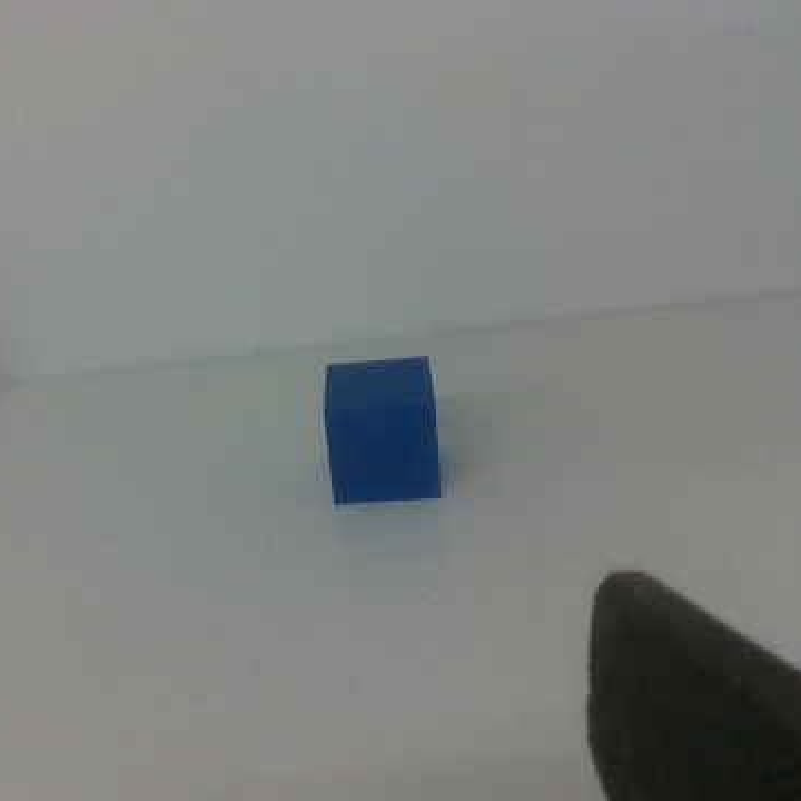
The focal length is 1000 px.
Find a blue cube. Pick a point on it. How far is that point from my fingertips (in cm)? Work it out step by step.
Where the fingertips would meet: pixel (302, 647), depth ~ 11.9 cm
Blue cube: pixel (381, 410), depth ~ 44.8 cm
Ahead = object depth - fingertip depth = 44.8 - 11.9 = 32.9 cm
Right of the fingertips ~ 4.6 cm
Down from the fingertips ~ -2.7 cm
Straight-line distance = sqrt(ahead**2 + right**2 + down**2) = sqrt(32.9**2 + 4.6**2 + (-2.7)**2) = 33.3 cm
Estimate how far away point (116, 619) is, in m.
0.428
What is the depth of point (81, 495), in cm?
53.1
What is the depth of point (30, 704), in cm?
38.9
